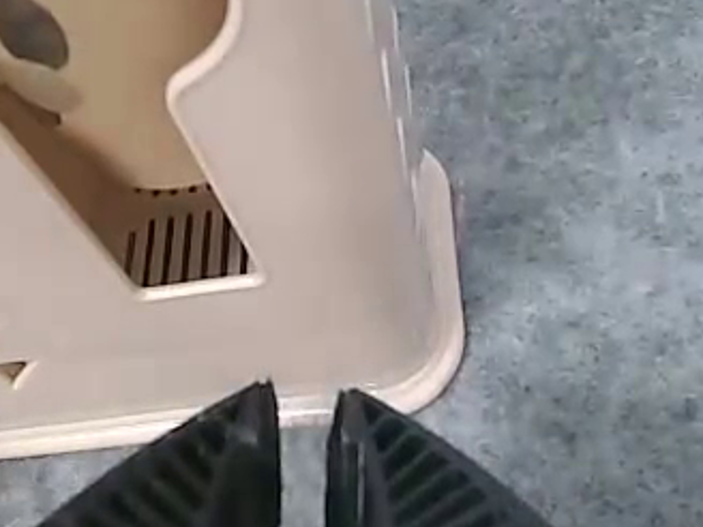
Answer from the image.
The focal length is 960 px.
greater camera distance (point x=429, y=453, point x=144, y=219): point x=144, y=219
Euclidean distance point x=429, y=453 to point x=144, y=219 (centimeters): 7.5
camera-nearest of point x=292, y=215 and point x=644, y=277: point x=292, y=215
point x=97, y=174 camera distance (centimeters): 15.6
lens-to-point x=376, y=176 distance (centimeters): 14.8
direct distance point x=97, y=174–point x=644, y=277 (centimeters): 11.1
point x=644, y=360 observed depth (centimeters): 19.0
